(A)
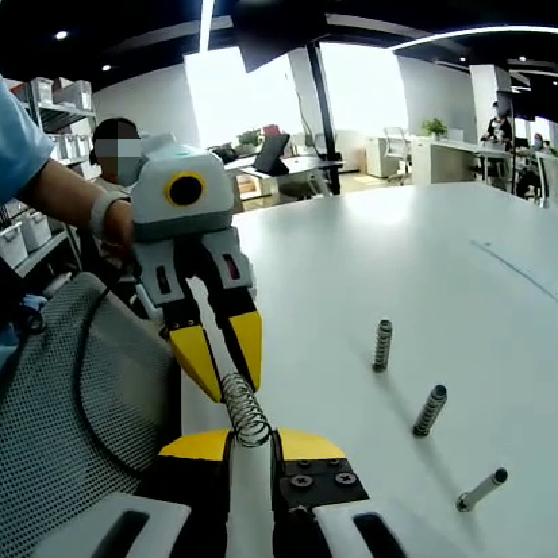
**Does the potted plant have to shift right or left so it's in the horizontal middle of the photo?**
left

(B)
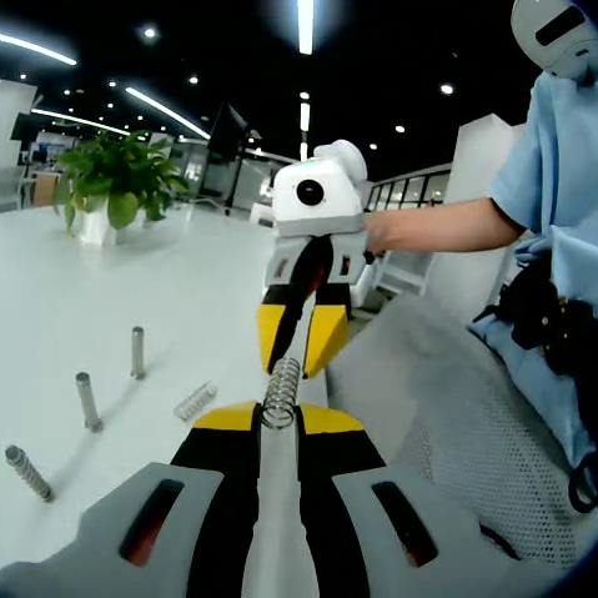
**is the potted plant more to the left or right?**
left

